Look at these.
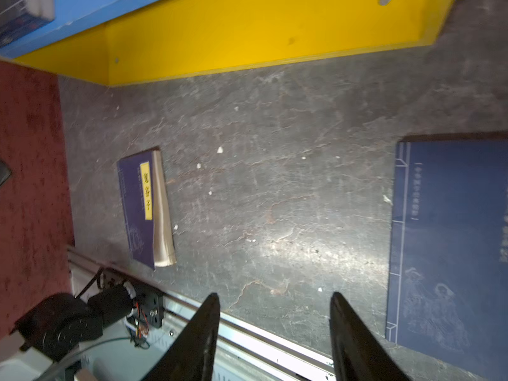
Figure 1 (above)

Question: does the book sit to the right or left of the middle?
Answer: right

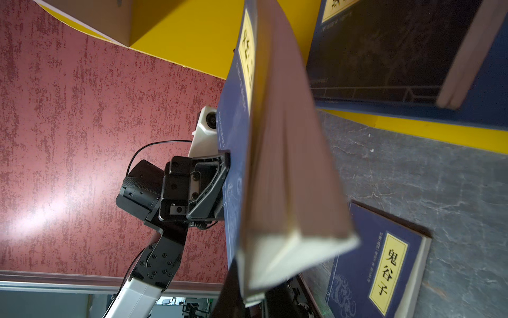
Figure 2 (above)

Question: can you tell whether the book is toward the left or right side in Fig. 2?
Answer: right

